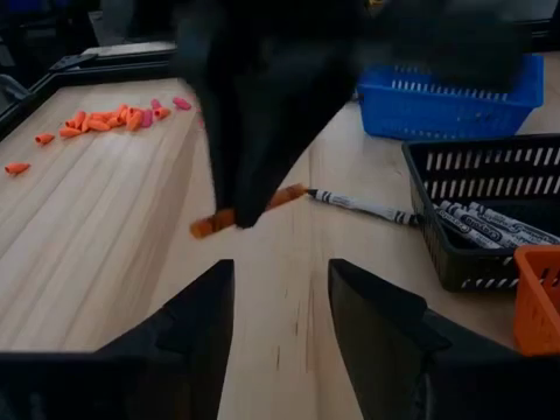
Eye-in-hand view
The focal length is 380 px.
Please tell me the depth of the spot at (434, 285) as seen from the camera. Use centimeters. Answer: Somewhere near 25.5 cm.
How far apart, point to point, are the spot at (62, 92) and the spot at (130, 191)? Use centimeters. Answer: Somewhere around 32.3 cm.
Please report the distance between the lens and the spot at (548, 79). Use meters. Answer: Close to 0.464 m.
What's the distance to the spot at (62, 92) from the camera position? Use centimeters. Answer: Close to 55.9 cm.
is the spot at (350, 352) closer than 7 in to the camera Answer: yes
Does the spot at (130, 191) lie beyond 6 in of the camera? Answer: yes
